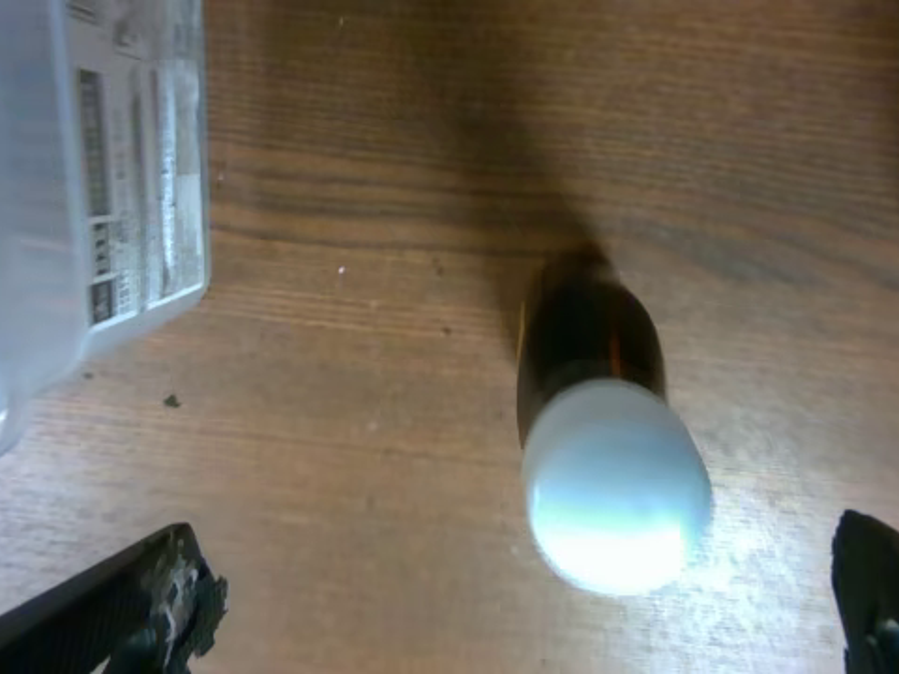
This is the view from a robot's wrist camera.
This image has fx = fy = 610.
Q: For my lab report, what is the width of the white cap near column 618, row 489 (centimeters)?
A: 2.8 cm.
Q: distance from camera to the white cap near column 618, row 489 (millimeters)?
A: 92 mm.
